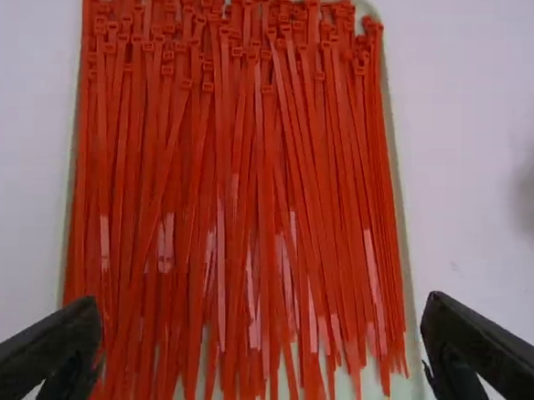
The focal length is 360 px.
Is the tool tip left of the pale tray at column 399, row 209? yes
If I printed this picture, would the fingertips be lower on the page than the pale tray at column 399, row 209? yes
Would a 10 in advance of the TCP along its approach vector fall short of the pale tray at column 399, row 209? no
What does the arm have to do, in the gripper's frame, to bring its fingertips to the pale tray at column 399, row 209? right 4.5 in, down 3.0 in and forward 7.4 in
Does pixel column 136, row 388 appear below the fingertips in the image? yes
